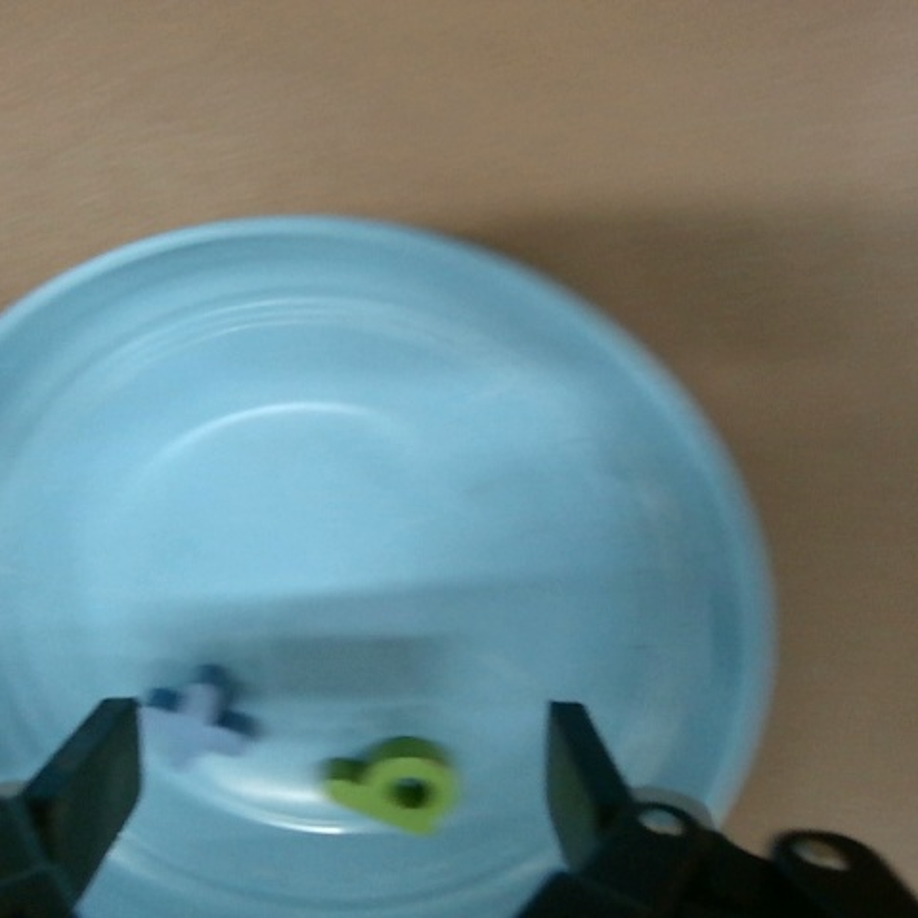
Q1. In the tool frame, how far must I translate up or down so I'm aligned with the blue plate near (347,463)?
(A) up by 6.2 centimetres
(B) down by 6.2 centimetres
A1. A

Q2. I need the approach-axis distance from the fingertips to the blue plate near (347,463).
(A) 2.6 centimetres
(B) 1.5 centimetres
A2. B

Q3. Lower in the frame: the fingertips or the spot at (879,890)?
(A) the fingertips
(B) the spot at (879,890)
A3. B

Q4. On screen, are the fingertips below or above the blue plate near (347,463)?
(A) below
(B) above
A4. A

